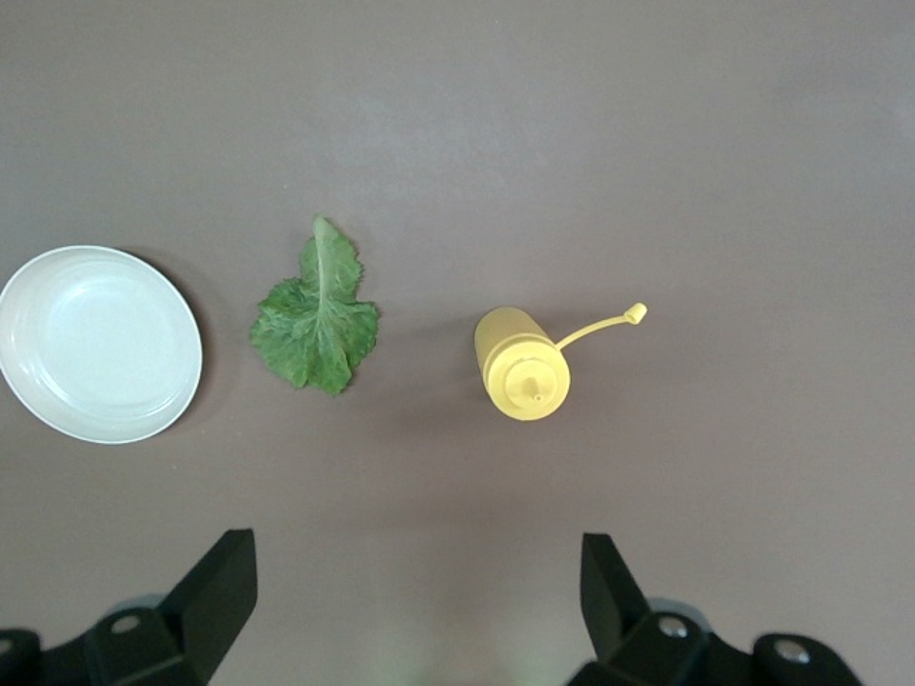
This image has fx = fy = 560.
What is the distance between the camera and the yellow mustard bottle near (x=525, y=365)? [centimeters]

about 40.1 cm

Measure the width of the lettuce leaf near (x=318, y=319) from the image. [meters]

about 0.112 m

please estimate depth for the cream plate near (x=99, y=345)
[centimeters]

about 55.6 cm

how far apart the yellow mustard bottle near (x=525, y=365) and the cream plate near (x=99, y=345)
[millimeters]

about 441 mm

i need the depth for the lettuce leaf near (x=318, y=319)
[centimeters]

about 54.0 cm

